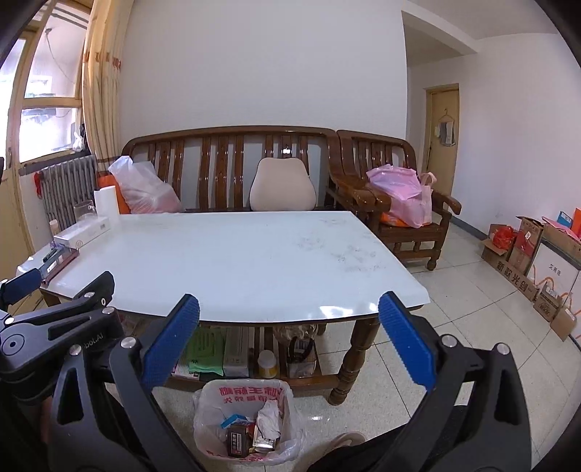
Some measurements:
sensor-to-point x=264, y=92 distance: 1.36 m
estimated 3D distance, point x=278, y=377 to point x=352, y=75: 1.89 m
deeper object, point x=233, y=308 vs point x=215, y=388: point x=215, y=388
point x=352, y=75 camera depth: 1.37 m
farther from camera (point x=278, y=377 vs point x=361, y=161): point x=361, y=161
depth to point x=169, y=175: 1.42 m
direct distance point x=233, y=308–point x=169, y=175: 1.47 m
